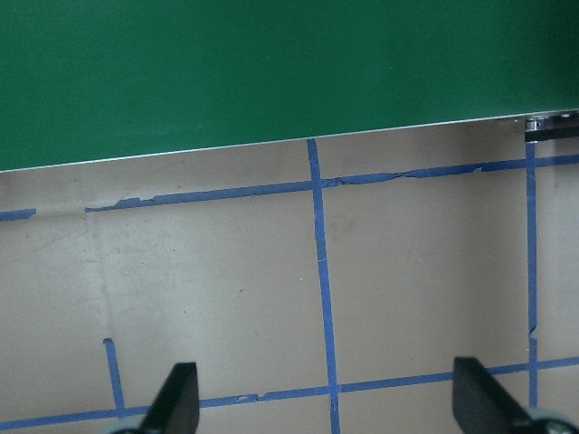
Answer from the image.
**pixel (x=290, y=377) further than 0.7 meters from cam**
nope

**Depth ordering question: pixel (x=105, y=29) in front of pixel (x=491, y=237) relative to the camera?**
yep

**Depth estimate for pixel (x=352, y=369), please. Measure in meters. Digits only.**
0.491

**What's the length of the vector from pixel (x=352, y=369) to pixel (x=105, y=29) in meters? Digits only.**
0.431

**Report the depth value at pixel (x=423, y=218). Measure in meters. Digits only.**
0.469

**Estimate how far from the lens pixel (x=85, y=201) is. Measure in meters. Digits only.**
0.450

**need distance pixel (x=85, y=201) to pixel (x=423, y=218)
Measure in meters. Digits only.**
0.369

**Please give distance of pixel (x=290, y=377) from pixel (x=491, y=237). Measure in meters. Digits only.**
0.280

